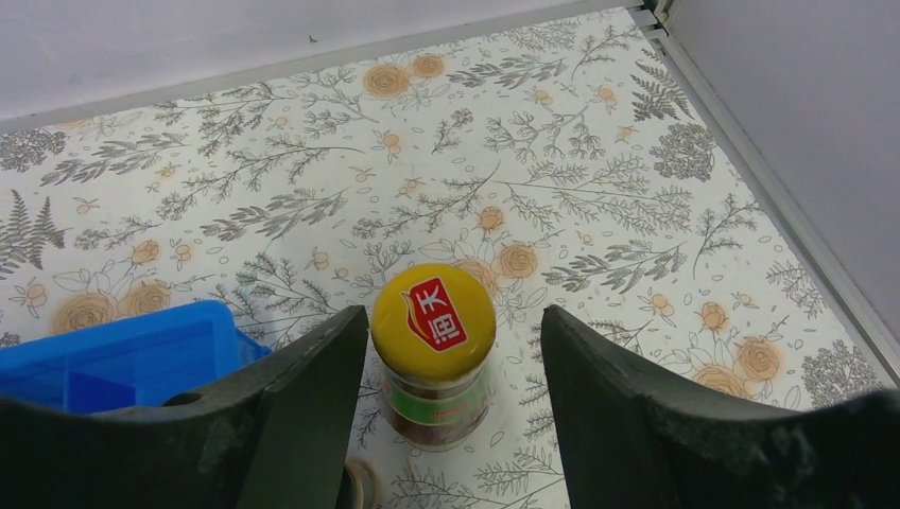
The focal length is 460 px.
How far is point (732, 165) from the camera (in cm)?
37.9
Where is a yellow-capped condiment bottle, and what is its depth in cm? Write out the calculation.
Location: (432, 315)
Edges: (381, 357), (486, 357)
Apparent span = 486 - 381 = 105 px
Physical span ≈ 2.7 cm
Distance = focal length × physical span / apparent span = 460 × 2.7 / 105 = 11.8 cm
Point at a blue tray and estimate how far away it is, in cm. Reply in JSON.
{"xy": [117, 365], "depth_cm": 24.4}
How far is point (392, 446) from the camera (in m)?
0.282
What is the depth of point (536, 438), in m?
0.286
